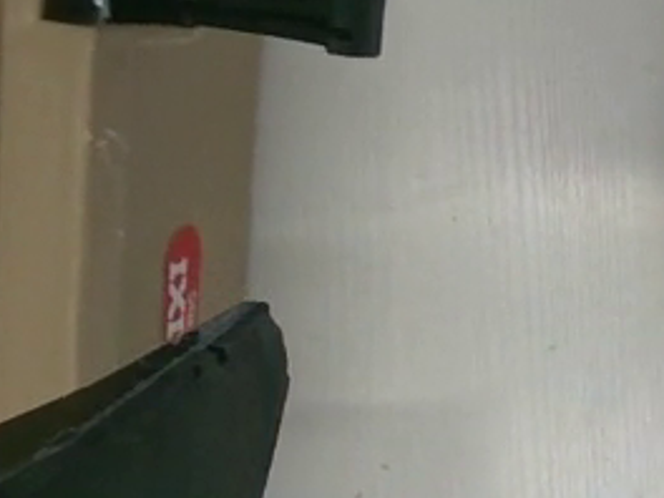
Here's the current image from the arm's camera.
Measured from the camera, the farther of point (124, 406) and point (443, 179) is point (443, 179).
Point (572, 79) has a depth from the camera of 15 inches.
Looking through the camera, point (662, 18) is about 14 inches away.
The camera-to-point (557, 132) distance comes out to 15 inches.
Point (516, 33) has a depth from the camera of 15 inches.
